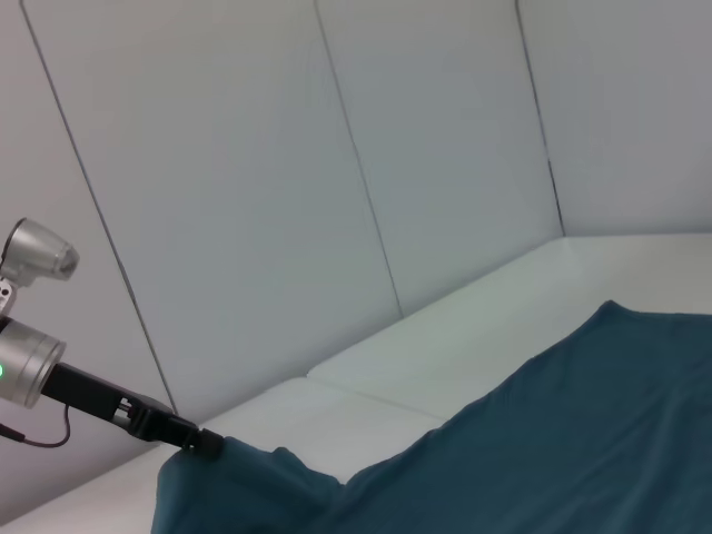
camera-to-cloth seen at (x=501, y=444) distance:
62cm.
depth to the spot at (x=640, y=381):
66cm.
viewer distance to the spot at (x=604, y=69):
110cm.
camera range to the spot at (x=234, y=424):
89cm.
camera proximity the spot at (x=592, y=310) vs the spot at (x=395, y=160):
The spot at (x=592, y=310).
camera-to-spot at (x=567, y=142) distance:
121cm.
